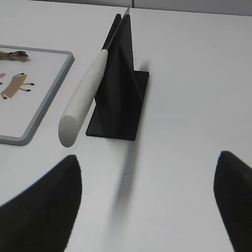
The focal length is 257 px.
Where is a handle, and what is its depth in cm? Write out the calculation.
Position in the image: (83, 96)
Endpoints: (73, 93), (92, 101)
Span in pixels = √((92 - 73)² + (101 - 93)²) = 21 px
True span ≈ 2.0 cm
Depth = focal length × true span / span in pixels = 257 × 2.0 / 21 = 24.5 cm
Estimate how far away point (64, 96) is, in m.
0.46
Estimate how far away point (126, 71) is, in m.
0.39
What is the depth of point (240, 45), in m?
0.55
